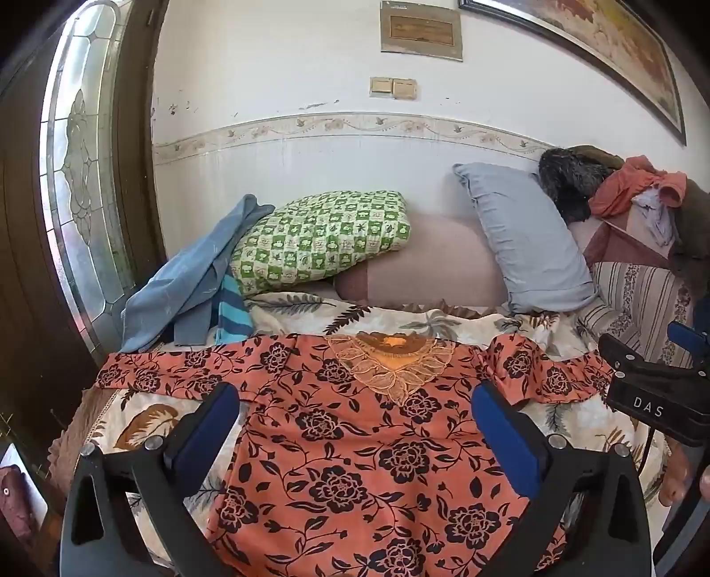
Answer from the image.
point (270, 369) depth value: 50cm
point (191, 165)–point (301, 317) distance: 91cm
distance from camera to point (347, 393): 47cm
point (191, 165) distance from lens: 93cm
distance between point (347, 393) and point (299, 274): 36cm
